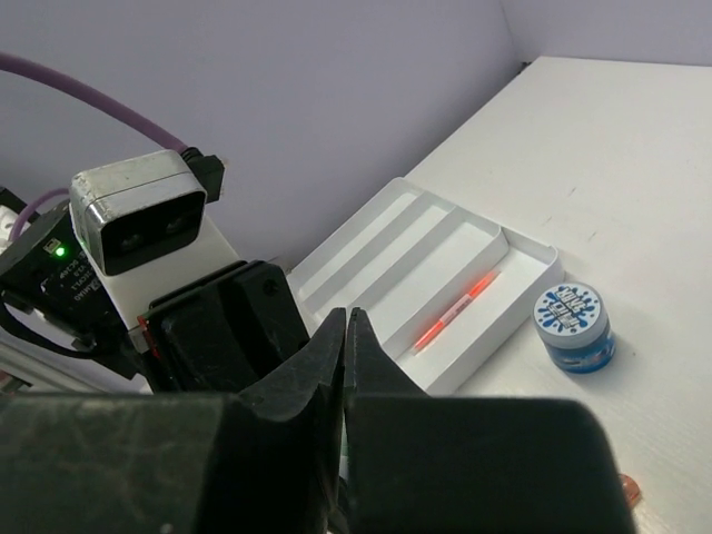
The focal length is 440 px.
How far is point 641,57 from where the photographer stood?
660 mm

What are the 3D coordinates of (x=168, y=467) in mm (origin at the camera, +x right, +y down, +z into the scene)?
(-14, 14, 30)

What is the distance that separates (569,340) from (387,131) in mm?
539

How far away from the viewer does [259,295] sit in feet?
0.627

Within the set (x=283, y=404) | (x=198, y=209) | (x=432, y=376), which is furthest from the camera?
(x=432, y=376)

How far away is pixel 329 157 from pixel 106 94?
0.345 meters

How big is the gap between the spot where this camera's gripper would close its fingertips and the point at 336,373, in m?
0.057

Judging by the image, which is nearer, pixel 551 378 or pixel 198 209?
pixel 198 209

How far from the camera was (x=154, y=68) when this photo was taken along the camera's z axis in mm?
594

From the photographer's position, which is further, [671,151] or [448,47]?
[448,47]

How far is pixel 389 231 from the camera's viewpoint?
0.701 meters

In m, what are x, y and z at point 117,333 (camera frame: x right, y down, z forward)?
(-0.144, 0.040, 0.251)

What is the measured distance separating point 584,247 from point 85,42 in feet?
2.194

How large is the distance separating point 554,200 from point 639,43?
300 mm

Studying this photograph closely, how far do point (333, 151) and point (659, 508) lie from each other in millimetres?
648

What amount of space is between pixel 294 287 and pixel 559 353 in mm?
450

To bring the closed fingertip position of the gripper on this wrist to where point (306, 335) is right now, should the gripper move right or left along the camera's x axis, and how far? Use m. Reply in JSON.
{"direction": "left", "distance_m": 0.022}

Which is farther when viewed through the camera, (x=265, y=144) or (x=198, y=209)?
(x=265, y=144)

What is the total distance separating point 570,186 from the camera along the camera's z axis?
0.584m

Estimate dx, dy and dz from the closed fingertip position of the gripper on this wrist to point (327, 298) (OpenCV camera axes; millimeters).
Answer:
(-54, 36, 540)

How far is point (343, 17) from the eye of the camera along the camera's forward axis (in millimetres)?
684

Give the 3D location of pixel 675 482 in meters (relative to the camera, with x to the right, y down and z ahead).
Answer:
(0.243, 0.171, 0.338)

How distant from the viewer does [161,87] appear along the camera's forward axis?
0.607m

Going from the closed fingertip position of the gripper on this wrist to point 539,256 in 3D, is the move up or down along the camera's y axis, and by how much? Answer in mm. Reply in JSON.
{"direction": "up", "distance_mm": 28}

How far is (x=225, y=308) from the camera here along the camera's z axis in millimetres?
187

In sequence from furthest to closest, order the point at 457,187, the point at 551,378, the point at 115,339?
the point at 457,187, the point at 551,378, the point at 115,339

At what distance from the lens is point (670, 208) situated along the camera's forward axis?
489mm
